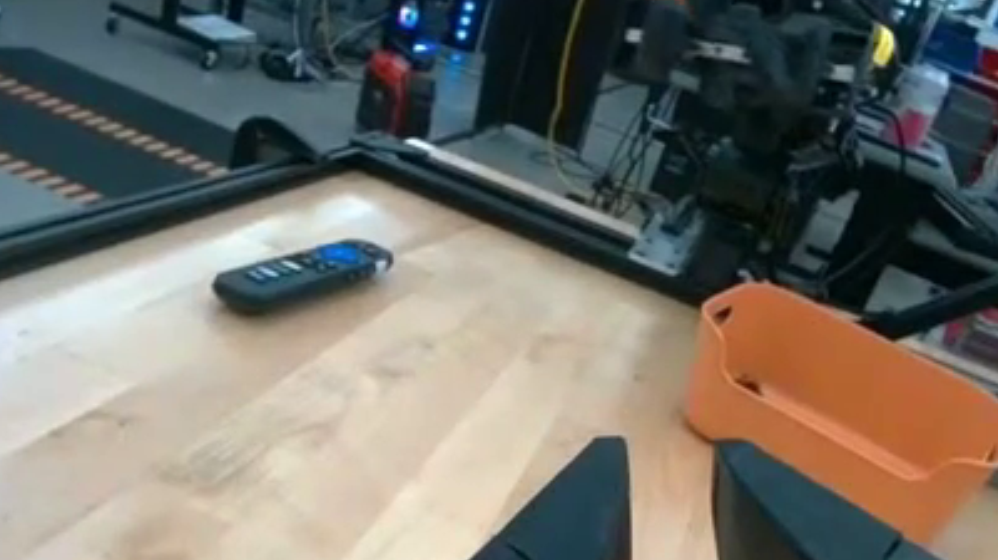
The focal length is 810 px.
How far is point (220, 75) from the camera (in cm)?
366.8
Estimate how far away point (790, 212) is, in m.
0.722
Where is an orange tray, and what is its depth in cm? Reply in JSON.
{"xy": [812, 392], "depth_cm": 62.2}
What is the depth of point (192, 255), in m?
0.526
